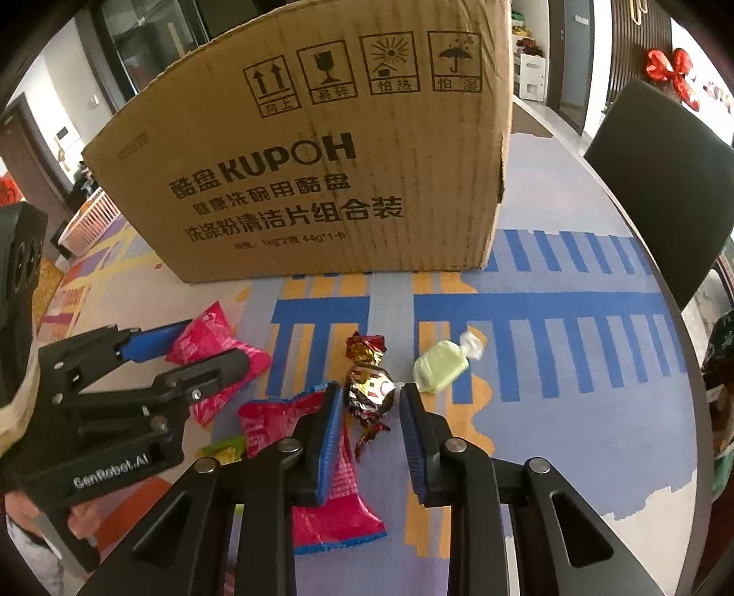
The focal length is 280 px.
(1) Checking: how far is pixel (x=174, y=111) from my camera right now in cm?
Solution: Estimated at 7.3 cm.
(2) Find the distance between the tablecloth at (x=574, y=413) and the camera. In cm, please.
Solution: That's 10.9 cm.
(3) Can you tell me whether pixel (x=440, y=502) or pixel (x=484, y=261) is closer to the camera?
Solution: Pixel (x=440, y=502).
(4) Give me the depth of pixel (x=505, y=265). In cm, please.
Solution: Looks like 16.0 cm.
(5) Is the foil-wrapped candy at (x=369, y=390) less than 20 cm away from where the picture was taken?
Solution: yes
